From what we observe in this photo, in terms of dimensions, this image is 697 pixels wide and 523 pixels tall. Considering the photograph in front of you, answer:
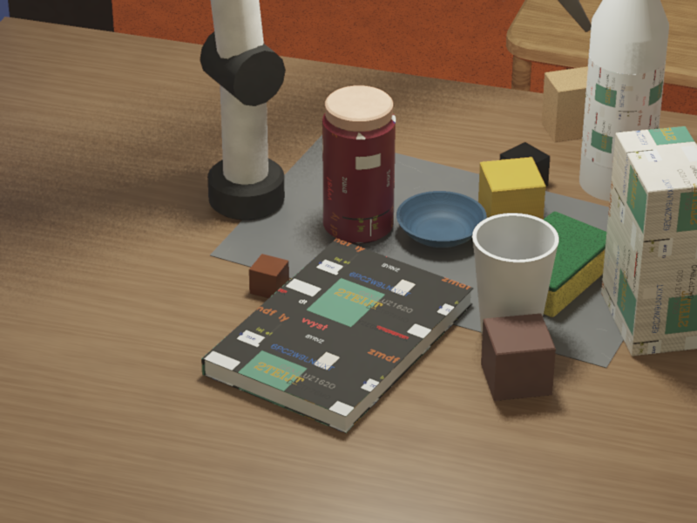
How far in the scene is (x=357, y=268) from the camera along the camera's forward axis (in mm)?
1970

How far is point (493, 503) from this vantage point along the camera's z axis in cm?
172.8

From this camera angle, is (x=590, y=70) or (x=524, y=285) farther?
(x=590, y=70)

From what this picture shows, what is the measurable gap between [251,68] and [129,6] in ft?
6.898

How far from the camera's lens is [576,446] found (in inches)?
70.40

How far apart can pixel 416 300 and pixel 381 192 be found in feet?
0.436

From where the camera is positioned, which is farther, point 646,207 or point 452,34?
point 452,34

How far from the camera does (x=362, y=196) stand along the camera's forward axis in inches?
78.74

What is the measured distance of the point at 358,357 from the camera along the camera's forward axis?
73.11 inches

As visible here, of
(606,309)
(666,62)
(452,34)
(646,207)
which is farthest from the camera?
(452,34)

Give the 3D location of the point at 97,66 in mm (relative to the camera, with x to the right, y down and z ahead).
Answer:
(-284, -220, 2329)

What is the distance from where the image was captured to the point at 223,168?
207.4cm

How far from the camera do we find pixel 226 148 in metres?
2.049

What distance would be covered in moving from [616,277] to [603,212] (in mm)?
185

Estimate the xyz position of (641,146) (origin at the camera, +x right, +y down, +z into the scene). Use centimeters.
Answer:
(26.3, -10.4, 184.8)

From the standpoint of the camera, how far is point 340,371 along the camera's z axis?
6.038 feet

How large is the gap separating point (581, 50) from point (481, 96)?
70.9 cm
